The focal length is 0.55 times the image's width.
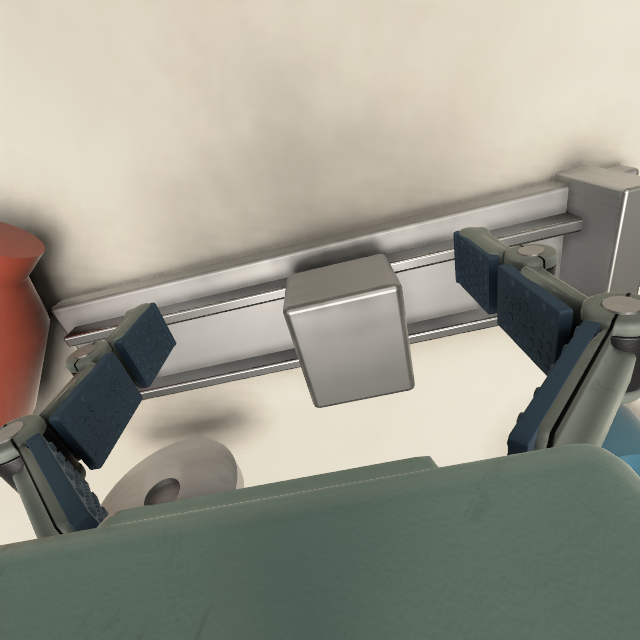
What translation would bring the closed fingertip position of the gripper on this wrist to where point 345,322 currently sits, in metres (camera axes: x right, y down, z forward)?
(0.020, 0.015, 0.011)

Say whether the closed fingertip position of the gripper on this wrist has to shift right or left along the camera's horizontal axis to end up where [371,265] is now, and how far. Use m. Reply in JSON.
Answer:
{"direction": "right", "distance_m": 0.035}

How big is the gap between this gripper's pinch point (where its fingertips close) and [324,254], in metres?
0.056

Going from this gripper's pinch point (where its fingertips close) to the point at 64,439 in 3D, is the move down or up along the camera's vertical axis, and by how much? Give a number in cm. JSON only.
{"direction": "down", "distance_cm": 5.0}

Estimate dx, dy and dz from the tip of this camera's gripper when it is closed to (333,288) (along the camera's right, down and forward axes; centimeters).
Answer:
(1.4, -0.2, 1.3)

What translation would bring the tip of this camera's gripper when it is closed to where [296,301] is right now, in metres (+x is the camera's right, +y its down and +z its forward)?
(-0.005, 0.004, 0.011)

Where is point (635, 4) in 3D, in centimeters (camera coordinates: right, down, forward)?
(15.2, -15.2, 17.5)

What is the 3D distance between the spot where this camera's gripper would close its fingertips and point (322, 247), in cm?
5.6

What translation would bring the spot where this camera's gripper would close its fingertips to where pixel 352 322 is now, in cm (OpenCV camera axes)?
(2.3, 1.5, 1.2)

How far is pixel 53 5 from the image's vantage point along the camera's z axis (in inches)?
6.63

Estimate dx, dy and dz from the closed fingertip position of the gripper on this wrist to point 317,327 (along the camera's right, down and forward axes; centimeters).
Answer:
(0.6, 1.7, 1.2)

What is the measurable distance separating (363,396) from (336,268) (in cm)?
7.4

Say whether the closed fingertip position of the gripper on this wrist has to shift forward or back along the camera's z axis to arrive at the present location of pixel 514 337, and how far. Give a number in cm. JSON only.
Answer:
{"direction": "back", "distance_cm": 4.9}

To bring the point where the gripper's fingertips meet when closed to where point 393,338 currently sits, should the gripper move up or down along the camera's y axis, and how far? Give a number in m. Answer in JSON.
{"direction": "down", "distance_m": 0.023}

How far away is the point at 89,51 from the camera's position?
0.177 metres

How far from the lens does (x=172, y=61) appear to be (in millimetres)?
180

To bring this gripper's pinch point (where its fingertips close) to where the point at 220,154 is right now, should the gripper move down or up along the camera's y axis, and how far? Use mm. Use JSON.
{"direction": "up", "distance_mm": 79}

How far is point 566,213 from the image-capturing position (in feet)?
0.678

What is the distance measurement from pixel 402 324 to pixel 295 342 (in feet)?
0.181

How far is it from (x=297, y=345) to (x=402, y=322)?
0.179ft
